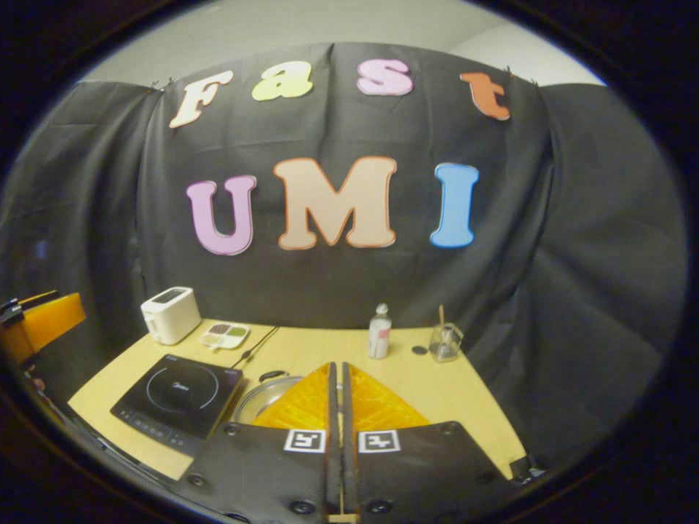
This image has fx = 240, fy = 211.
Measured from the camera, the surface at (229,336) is 0.672 m away.
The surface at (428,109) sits 0.569 m from the camera.
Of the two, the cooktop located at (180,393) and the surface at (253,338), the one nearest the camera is the cooktop located at (180,393).
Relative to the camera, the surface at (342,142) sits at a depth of 0.610 m.
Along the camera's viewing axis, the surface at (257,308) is 0.777 m out.
